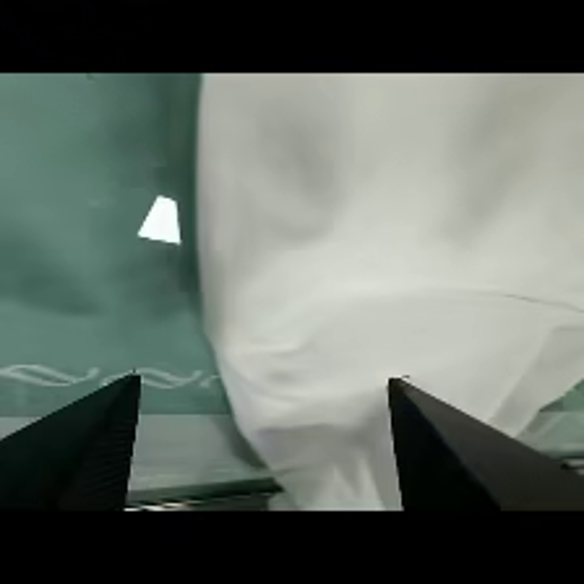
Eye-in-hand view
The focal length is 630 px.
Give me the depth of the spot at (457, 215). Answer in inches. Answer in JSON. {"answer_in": 8.0}
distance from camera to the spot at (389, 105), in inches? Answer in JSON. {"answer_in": 6.3}
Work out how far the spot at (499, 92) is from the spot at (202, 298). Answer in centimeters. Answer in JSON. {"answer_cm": 10.1}
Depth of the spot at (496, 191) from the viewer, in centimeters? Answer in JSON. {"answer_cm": 20.2}
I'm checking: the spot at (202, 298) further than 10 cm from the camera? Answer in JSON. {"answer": true}
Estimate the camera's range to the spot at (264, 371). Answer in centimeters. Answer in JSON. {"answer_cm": 22.5}
